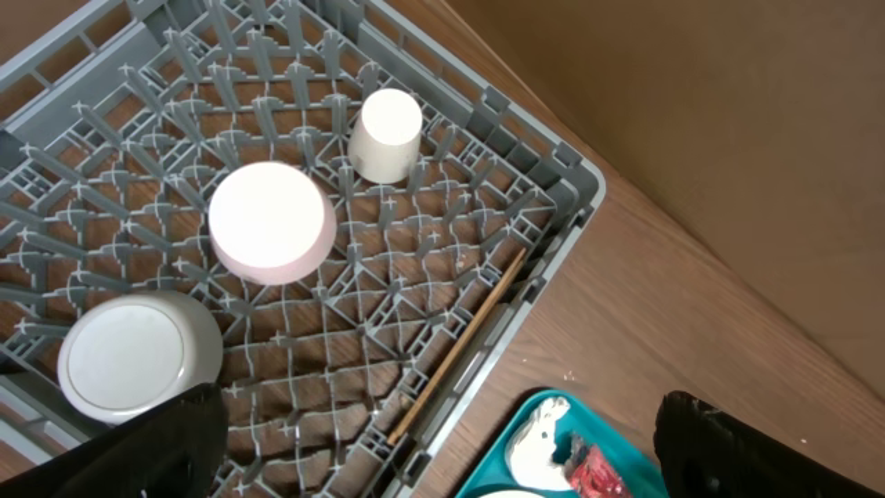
So how long's the white cup near (385, 134)?
1: 6.8 inches
2: 19.1 inches
3: 4.0 inches
4: 11.4 inches
=> 3: 4.0 inches
Quick check: width of the pink bowl near (271, 220)?
1: 4.2 inches
2: 9.2 inches
3: 20.2 inches
=> 1: 4.2 inches
How far off is the white cup near (385, 134) from the chopstick near (461, 345)?
1: 18.4 inches
2: 37.4 inches
3: 9.0 inches
4: 4.4 inches
=> 3: 9.0 inches
is the white cup near (385, 134) over 1 inch wide
1: No
2: Yes
=> 2: Yes
distance from camera to the pink bowl near (271, 220)?
1: 22.6 inches
2: 15.7 inches
3: 10.9 inches
=> 2: 15.7 inches
which is deeper the chopstick near (461, 345) or the white bowl near (136, 356)
1: the white bowl
2: the chopstick
=> 2: the chopstick
